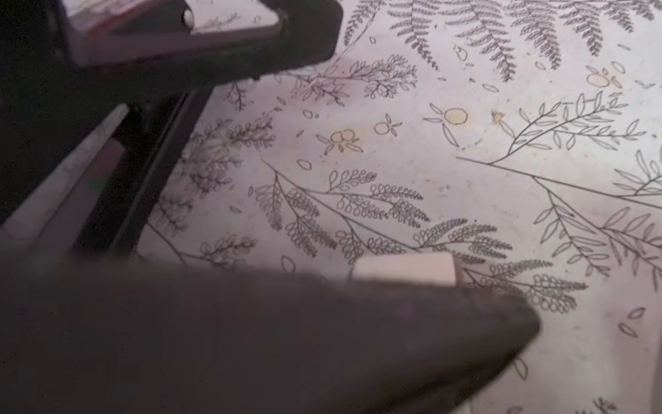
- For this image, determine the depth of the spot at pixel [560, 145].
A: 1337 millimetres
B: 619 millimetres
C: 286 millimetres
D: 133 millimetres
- D
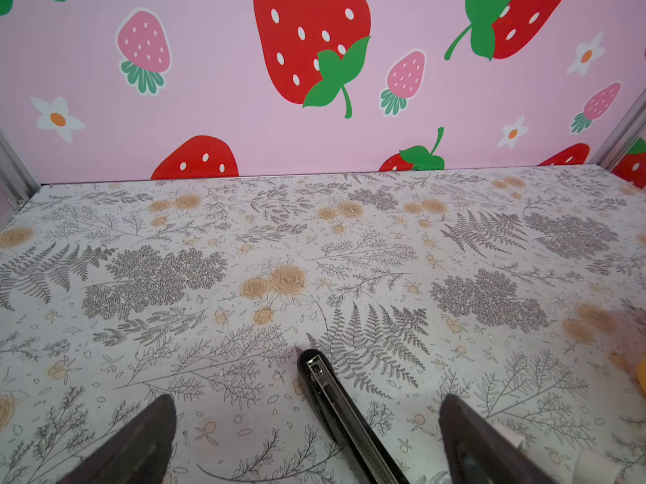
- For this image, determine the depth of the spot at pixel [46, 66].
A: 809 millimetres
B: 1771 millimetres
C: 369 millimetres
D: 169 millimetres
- C
